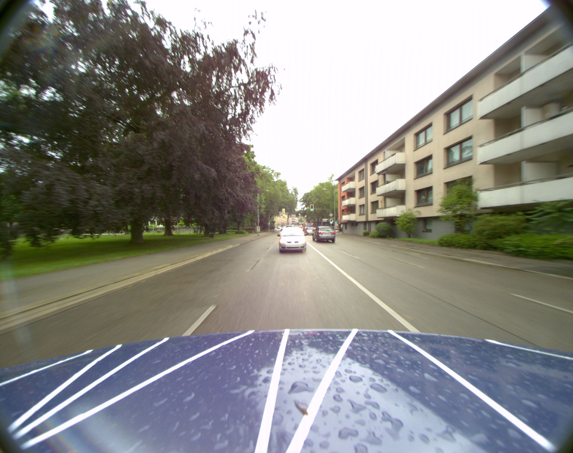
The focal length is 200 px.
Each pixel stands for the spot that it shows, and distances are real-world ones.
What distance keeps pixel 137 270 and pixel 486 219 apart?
17.3 m

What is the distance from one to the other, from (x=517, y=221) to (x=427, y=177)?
8.84 metres

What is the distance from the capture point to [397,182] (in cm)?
2090

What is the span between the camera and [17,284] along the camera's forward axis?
566cm

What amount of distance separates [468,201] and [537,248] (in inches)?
179

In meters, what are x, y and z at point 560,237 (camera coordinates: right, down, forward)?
(11.73, 0.39, 8.66)

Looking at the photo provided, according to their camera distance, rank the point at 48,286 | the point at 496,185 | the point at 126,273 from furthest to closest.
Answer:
the point at 496,185
the point at 126,273
the point at 48,286

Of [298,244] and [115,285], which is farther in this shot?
[298,244]

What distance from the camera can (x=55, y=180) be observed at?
24.4 ft

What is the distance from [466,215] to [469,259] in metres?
4.86

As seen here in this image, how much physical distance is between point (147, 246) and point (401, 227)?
2230cm

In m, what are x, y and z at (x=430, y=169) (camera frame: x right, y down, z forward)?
(13.07, -5.38, 18.40)

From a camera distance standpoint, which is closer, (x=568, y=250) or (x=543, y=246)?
(x=568, y=250)

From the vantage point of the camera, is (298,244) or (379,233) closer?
(298,244)

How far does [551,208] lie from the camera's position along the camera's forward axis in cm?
980

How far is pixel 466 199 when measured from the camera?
13105mm

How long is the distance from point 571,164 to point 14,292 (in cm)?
2178

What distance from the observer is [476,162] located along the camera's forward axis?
13.5 metres

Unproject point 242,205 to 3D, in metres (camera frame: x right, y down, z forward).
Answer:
(-4.96, -2.53, 22.09)

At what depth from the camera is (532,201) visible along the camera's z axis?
9.79m

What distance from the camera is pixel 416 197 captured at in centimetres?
1961

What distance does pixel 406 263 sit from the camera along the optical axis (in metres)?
9.10

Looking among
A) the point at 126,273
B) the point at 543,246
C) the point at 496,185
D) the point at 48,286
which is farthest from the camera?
the point at 496,185
